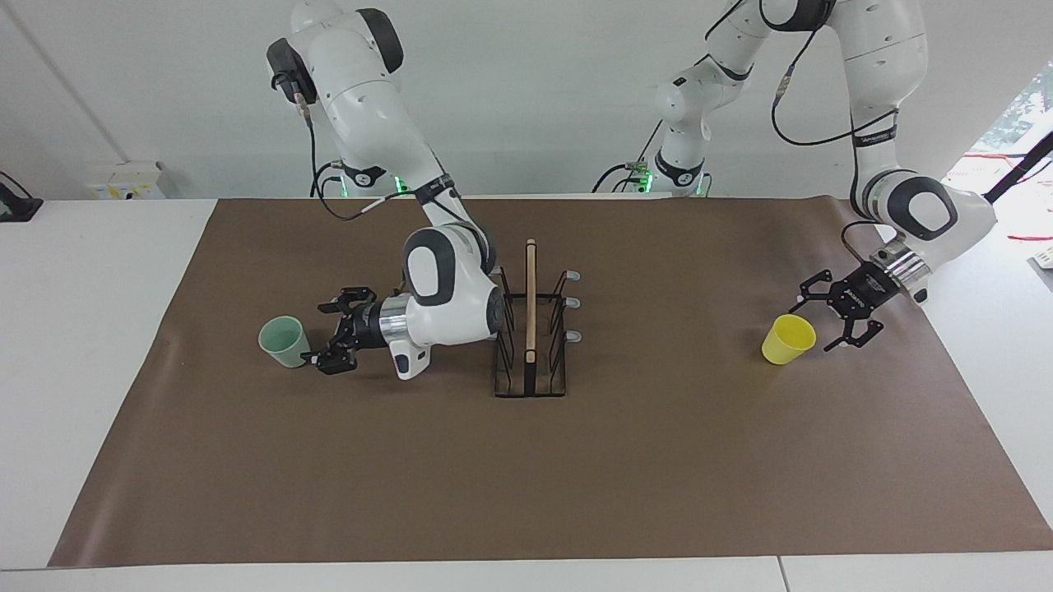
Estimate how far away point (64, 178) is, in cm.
187.7
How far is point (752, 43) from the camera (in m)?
0.987
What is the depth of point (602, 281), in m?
1.103
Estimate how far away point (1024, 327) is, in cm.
106.4
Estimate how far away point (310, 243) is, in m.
1.146
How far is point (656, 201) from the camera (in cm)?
124.9
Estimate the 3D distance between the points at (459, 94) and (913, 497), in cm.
158.3
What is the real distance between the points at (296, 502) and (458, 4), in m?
1.356
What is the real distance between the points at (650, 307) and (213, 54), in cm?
152.4
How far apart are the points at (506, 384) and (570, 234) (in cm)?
41.0
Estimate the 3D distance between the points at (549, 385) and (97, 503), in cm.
76.9
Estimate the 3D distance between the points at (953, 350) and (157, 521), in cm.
149.0
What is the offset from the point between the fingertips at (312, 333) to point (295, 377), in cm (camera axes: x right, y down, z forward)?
-7.6, 9.2, 10.6
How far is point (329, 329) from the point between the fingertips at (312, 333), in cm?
16.9
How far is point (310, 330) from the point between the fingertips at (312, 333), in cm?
17.9
